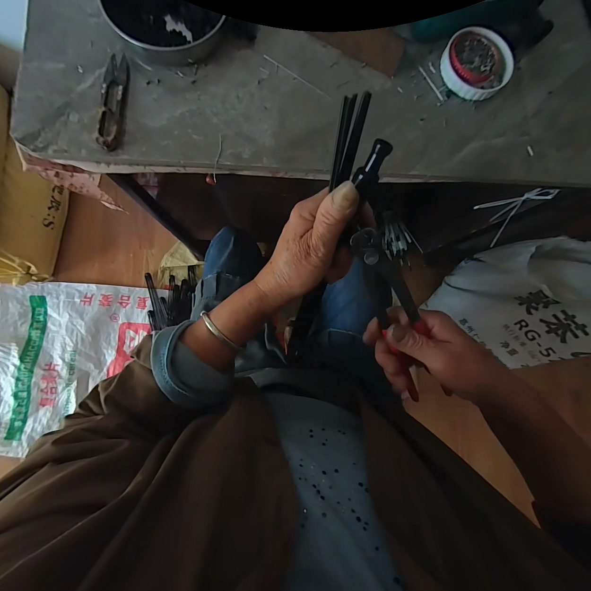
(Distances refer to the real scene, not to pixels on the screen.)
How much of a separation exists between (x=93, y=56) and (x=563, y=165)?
608 millimetres

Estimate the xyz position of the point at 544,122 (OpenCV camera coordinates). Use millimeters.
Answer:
(335, -233, 362)

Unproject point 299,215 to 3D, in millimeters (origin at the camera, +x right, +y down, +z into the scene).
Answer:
(3, -67, 225)

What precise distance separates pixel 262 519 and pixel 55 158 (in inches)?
16.37

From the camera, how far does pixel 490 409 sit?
26.1cm

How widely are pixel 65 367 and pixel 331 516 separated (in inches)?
46.71

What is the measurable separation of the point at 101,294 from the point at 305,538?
1162 mm

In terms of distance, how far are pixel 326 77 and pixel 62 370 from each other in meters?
1.220

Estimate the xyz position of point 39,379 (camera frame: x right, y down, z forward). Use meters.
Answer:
(-0.918, 0.303, 0.965)

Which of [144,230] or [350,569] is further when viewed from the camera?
[144,230]

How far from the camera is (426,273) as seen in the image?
111.7cm

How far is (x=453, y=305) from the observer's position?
3.249ft

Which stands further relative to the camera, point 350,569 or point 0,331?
point 0,331

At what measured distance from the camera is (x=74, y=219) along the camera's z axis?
1.048m

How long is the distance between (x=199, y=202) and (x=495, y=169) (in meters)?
0.856

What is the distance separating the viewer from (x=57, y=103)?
310mm

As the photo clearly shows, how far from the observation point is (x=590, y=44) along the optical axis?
389 mm

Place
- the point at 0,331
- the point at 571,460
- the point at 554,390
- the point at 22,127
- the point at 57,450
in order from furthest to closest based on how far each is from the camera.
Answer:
the point at 554,390 → the point at 0,331 → the point at 22,127 → the point at 571,460 → the point at 57,450

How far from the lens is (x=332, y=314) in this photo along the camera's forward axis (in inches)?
20.34

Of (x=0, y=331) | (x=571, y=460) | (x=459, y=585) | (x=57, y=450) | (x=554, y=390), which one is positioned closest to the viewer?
(x=459, y=585)

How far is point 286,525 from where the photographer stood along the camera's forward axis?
6.36 inches

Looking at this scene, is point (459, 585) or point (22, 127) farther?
point (22, 127)

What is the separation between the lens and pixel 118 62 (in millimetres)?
321
